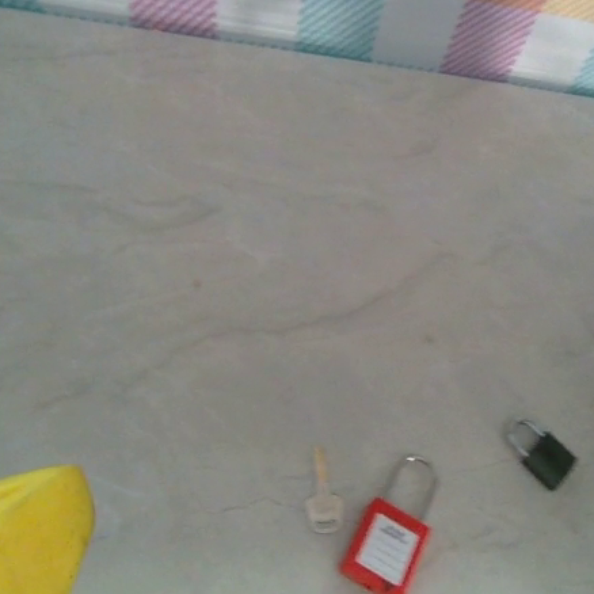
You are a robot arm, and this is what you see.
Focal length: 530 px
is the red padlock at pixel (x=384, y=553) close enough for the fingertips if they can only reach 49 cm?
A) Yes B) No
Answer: A)
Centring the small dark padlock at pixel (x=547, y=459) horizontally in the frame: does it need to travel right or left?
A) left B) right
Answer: A)
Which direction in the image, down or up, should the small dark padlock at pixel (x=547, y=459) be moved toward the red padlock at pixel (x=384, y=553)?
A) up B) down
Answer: B)
